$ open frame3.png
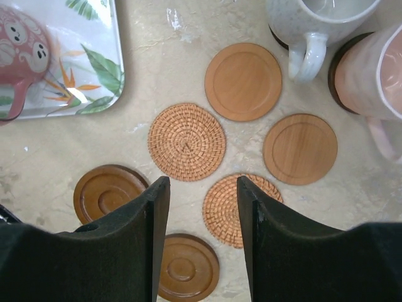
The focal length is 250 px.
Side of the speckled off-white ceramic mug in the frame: right.
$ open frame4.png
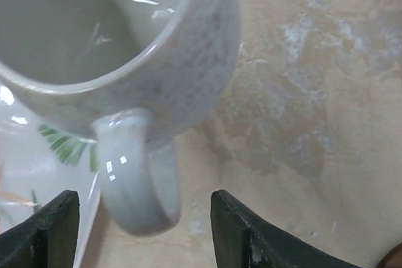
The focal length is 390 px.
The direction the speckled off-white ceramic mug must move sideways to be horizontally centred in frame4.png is right.
